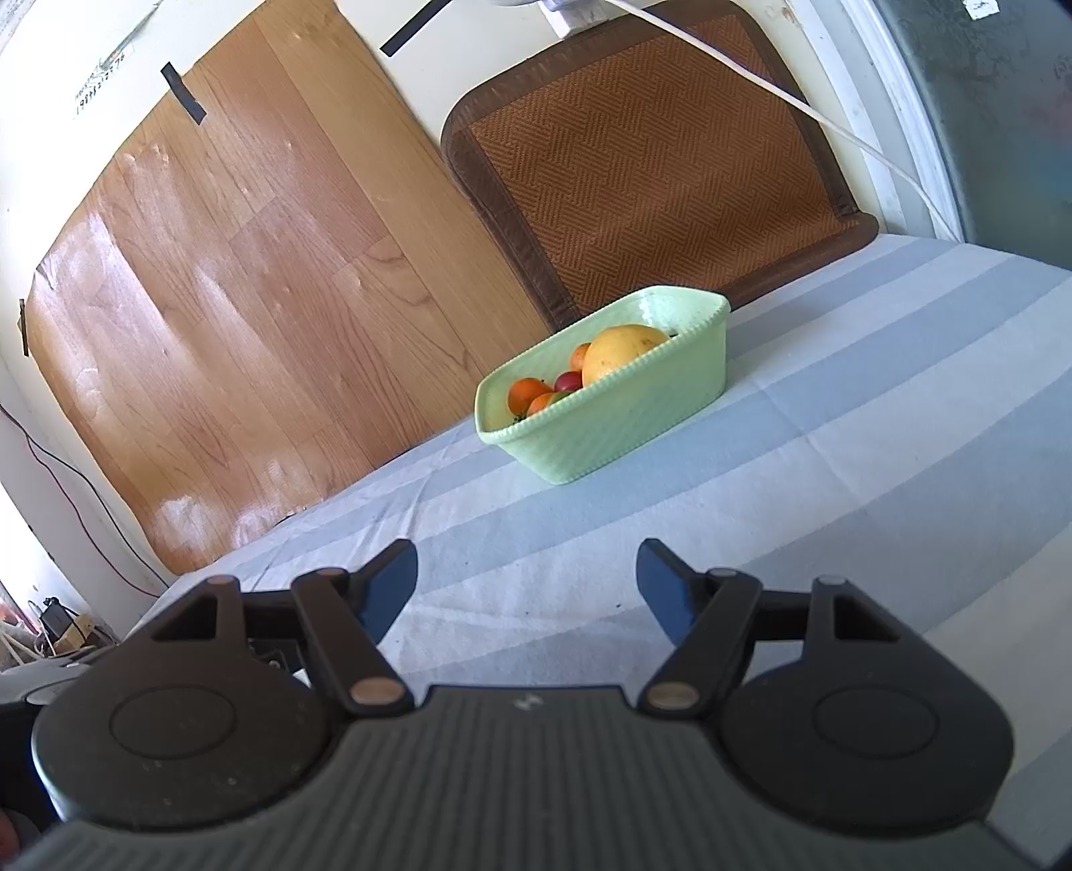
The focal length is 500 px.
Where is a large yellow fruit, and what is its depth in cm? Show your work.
Position in the image: (620, 348)
Edges: (582, 365), (653, 327)
Size in the image = √((653 − 582)² + (365 − 327)²) = 81 px
Physical size ≈ 4.9 cm
Distance = focal length × physical size / size in the image = 500 × 4.9 / 81 = 30.2 cm
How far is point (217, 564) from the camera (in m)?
0.618
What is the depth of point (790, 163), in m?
0.423
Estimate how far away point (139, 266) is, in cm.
48.9
